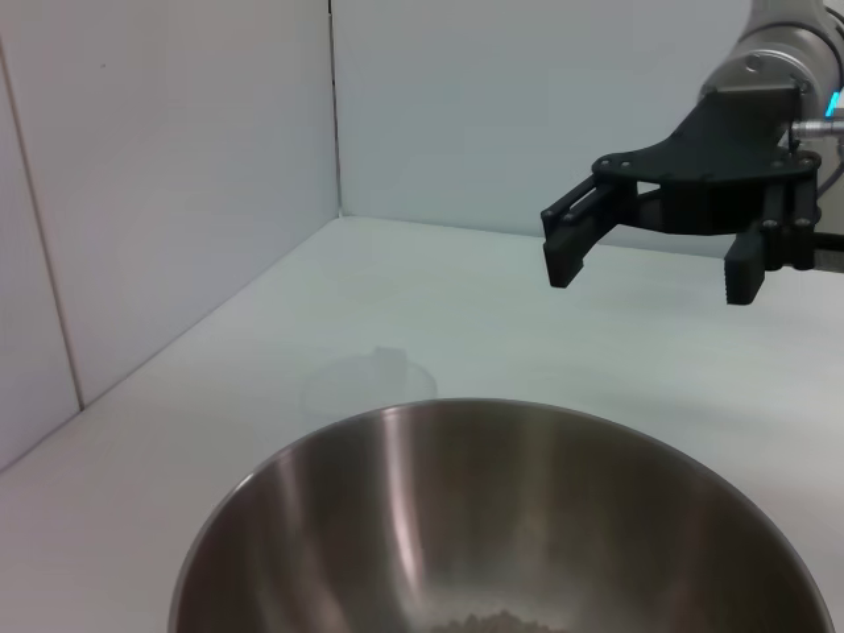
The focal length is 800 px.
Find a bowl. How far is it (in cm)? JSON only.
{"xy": [423, 517], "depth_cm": 37.8}
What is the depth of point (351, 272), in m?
0.734
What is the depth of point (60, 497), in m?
0.459
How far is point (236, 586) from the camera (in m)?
0.308
